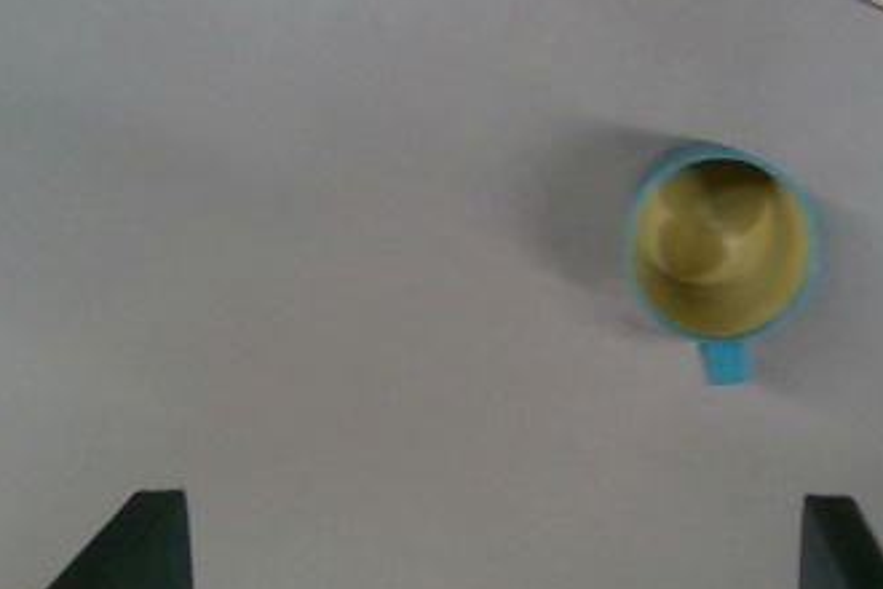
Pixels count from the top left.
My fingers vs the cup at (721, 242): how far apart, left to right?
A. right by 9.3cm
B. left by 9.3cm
A. right by 9.3cm
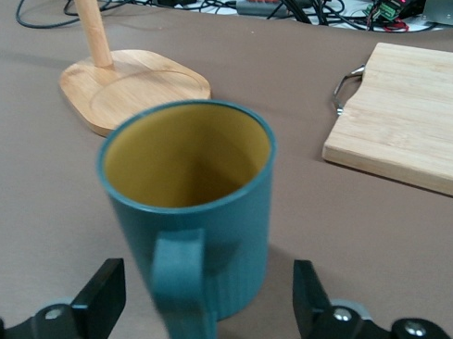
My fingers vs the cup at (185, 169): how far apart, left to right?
Left by 1.7cm
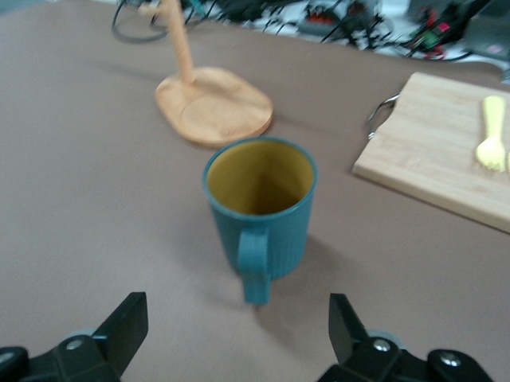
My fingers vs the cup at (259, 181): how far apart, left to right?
Right by 1.2cm
